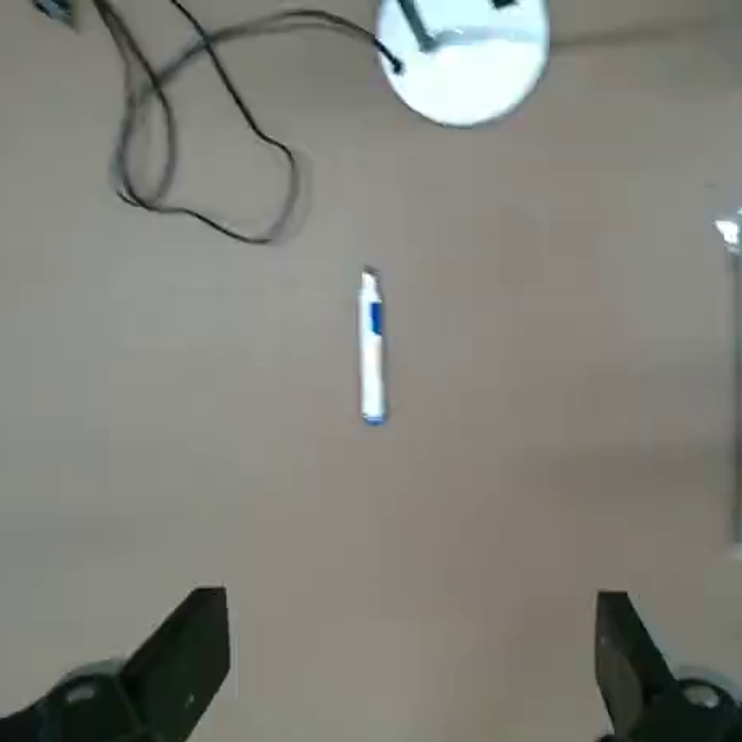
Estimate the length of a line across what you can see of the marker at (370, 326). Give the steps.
Actual size ≈ 13.6 cm
Opposite edges: (369, 269), (373, 424)
Size in pixels = √((373 − 369)² + (424 − 269)²) = 155 px
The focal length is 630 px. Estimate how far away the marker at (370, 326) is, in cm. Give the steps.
Distance = focal length × actual size ÷ size in pixels = 630 × 13.6 ÷ 155 = 55.3 cm
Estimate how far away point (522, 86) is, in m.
0.518
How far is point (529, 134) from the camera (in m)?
0.528
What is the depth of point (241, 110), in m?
0.535
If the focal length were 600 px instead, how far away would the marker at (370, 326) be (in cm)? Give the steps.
Distance = focal length × actual size ÷ size in pixels = 600 × 13.6 ÷ 155 = 52.6 cm
